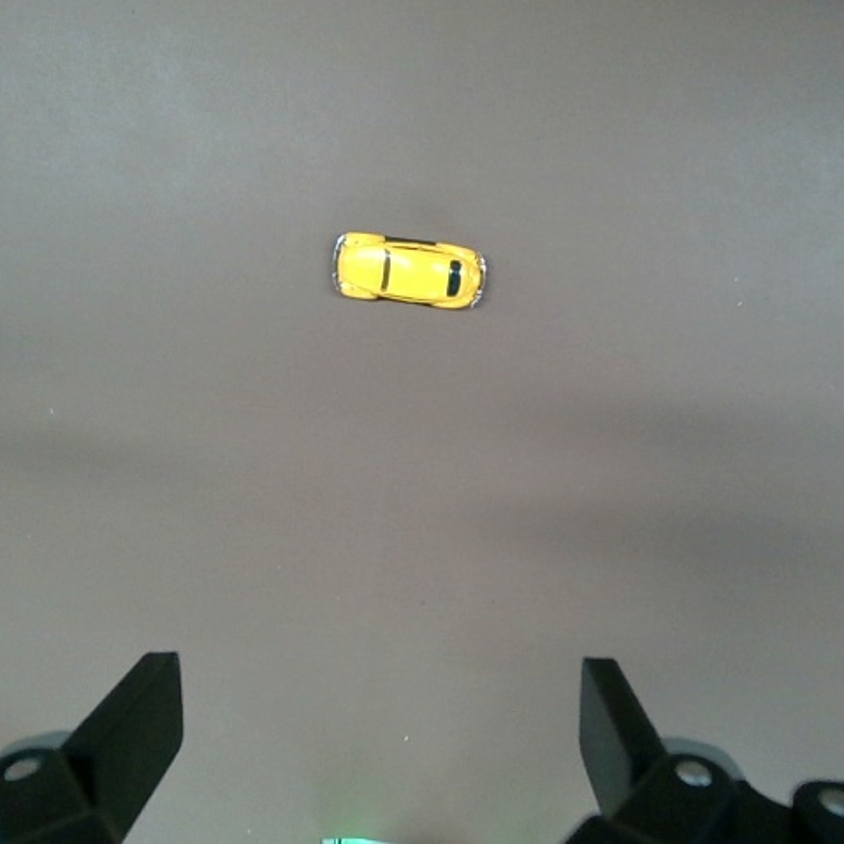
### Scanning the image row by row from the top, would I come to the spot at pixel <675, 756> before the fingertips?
No.

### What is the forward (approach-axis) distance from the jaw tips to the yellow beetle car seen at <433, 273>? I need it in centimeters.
Approx. 34.0 cm.

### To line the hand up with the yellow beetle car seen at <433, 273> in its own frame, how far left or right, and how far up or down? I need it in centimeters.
Right: 1.5 cm and up: 12.9 cm.

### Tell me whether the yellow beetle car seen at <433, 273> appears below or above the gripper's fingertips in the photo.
Above.

